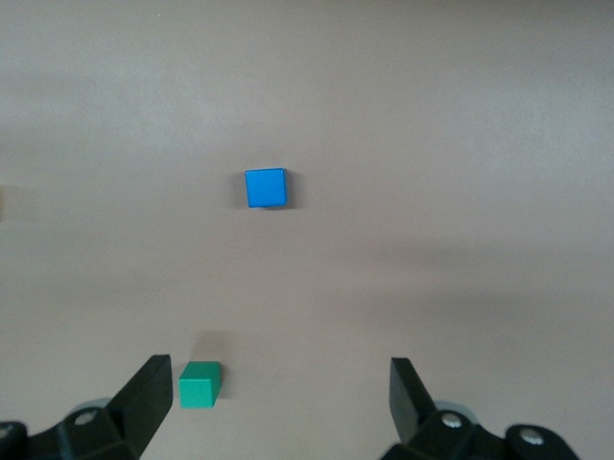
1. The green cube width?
6.2 centimetres.
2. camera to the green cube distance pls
54.9 centimetres.
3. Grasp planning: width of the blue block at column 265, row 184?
5.1 centimetres.
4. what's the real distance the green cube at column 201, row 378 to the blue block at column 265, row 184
30.4 centimetres.
